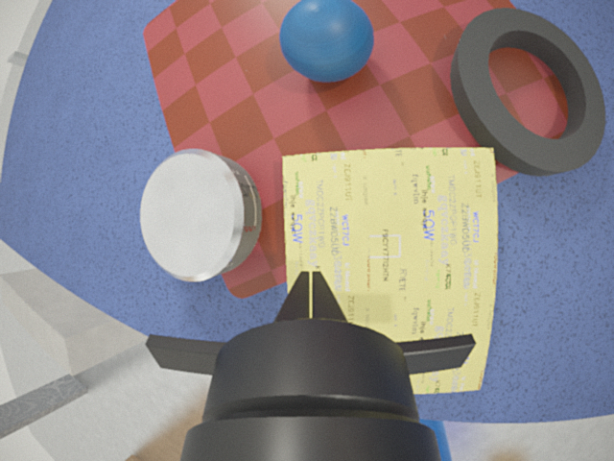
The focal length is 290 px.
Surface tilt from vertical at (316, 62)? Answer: approximately 25 deg
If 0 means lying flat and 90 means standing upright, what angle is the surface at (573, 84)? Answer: approximately 90 deg
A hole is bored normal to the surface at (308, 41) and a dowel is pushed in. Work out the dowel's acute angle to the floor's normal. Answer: approximately 38 deg
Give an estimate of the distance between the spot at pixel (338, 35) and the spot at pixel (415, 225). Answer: approximately 10.7 cm
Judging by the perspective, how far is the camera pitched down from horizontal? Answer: approximately 76 deg
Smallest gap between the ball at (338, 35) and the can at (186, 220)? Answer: approximately 7.0 cm
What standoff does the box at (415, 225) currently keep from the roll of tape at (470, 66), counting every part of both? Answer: approximately 0.6 cm
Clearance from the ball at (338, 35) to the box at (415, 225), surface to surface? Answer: approximately 4.4 cm
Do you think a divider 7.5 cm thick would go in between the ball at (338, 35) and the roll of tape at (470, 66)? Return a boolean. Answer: false
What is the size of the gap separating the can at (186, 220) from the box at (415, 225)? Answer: approximately 2.2 cm
